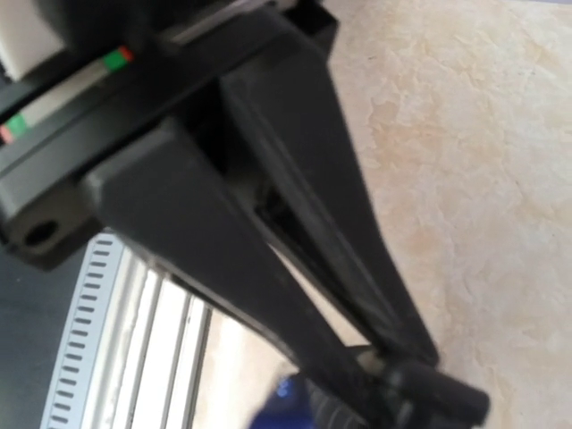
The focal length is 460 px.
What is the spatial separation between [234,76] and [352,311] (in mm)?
62

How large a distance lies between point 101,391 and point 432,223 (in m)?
0.31

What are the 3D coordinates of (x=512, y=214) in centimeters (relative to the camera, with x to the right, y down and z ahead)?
(19.8, -0.1, 36.6)

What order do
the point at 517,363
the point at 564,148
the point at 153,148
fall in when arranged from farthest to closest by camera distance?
the point at 564,148, the point at 517,363, the point at 153,148

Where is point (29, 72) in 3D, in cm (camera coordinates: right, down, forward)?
(-4.9, -2.7, 7.9)

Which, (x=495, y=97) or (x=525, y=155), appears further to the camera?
(x=495, y=97)

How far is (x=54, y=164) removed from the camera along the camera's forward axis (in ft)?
0.23

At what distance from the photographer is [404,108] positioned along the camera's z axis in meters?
0.43

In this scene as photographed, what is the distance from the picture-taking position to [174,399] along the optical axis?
1.114 ft

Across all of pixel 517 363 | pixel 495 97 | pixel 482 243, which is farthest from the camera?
pixel 495 97

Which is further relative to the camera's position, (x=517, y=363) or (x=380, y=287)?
(x=517, y=363)

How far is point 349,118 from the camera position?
43.2 cm

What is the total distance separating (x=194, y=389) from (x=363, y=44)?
1.250 feet

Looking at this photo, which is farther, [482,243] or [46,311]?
[46,311]

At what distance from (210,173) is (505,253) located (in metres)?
0.34

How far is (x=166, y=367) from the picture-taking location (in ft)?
1.15

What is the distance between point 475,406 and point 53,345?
380 millimetres

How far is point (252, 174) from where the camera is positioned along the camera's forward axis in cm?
10.1

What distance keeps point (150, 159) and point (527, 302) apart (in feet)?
1.14

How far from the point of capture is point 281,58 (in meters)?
0.08

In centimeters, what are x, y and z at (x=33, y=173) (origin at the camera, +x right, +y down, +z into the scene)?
(-4.1, -0.7, 7.0)

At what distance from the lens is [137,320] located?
0.37 m

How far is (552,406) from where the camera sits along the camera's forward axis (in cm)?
29.6
